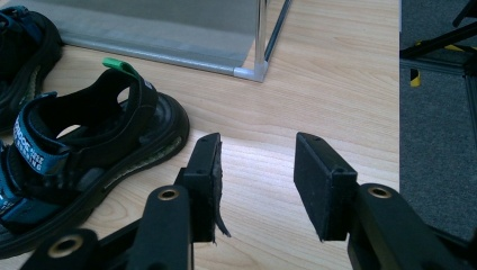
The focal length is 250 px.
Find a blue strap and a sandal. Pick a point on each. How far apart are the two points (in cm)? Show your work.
Blue strap: at (46, 162), depth ≈ 15.0 cm
Sandal: at (62, 170), depth ≈ 16.2 cm
Offset across the image ≈ 0.7 cm
Depth offset = 16.2 - 15.0 = 1.2 cm
Distance = √(offset across the image² + depth offset²) = √(0.7² + 1.2²) = 1.4 cm
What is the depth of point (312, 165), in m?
0.084
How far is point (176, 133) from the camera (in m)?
0.227
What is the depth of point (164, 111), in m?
0.228
